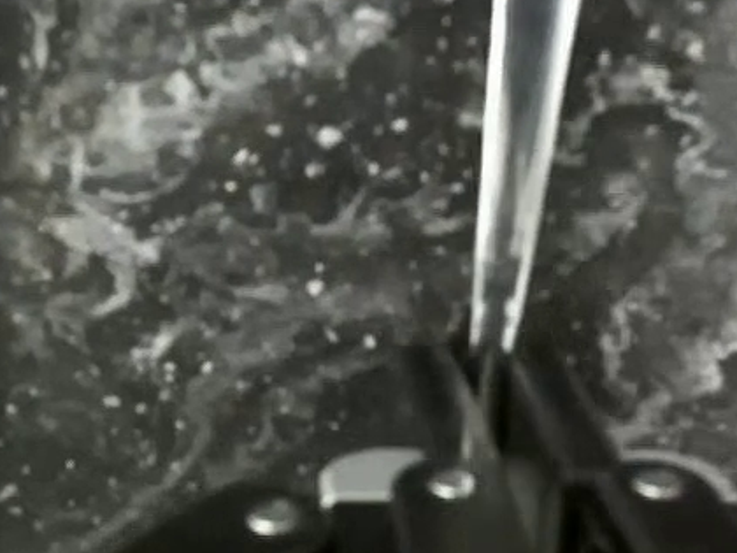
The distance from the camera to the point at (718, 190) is 7 in.
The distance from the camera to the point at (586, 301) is 7 in.
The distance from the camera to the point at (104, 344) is 7 in.
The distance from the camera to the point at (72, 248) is 7 in.
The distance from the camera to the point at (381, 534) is 5 in.
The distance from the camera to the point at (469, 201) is 7 in.
